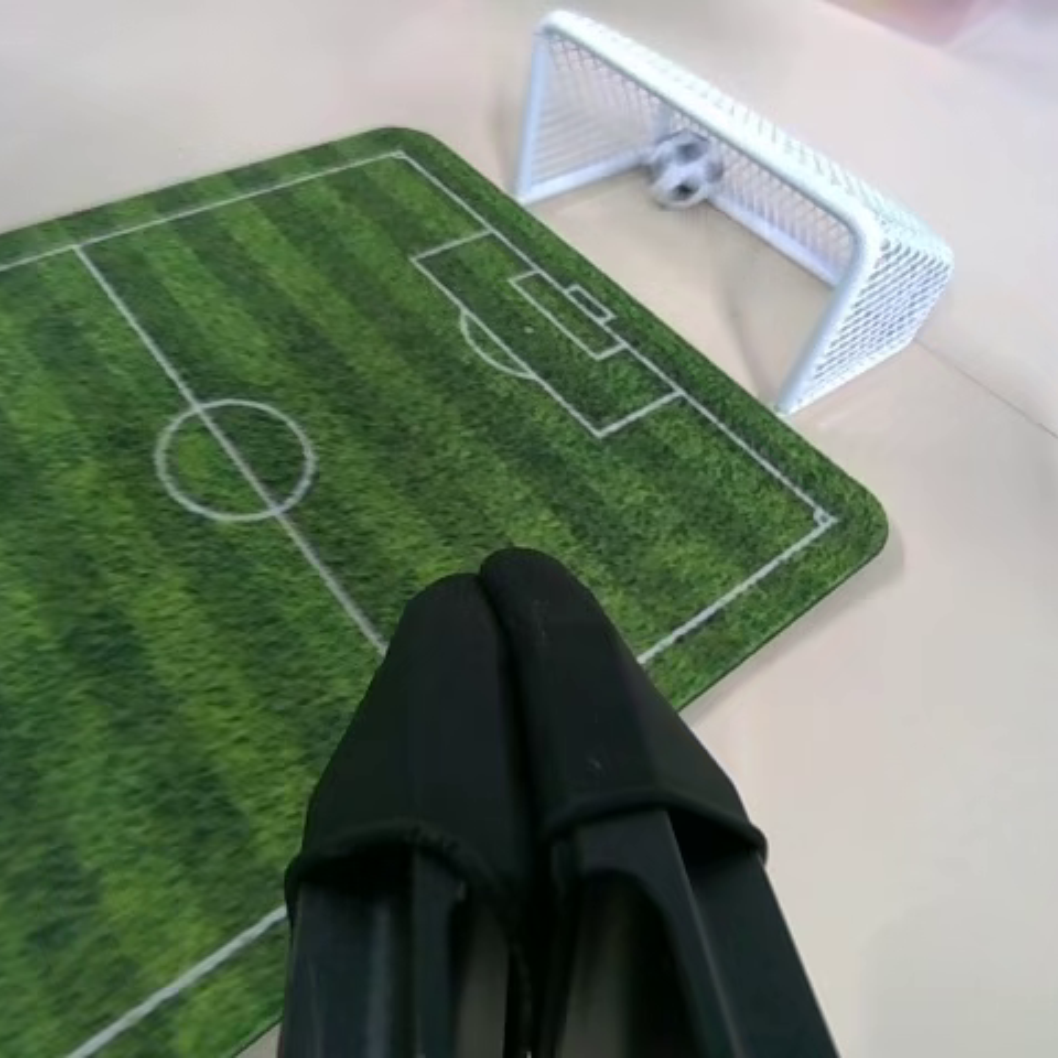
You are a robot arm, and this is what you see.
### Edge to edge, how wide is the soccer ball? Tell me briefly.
roughly 2.3 cm

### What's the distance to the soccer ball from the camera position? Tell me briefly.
Around 27.6 cm.

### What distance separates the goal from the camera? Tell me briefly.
I'd say 28.7 cm.

